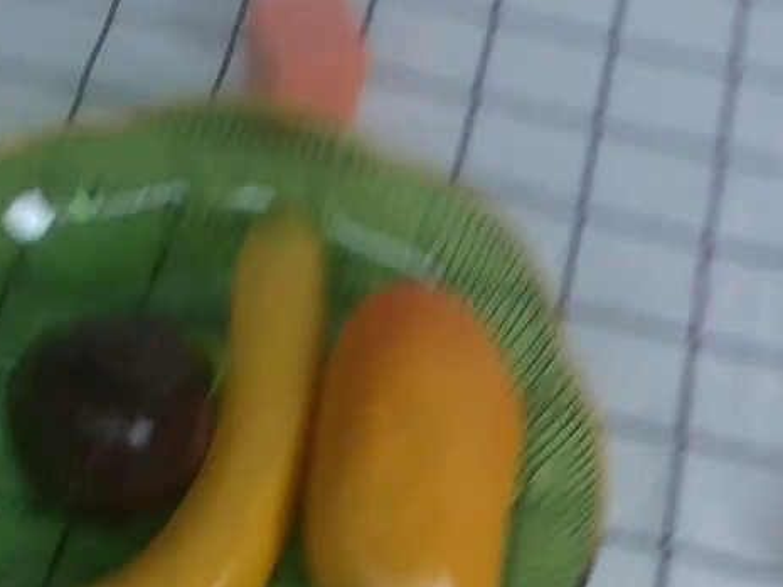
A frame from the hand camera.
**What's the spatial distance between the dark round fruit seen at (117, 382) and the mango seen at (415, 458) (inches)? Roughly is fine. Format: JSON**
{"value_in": 4}

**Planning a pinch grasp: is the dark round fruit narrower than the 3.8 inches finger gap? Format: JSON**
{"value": true}

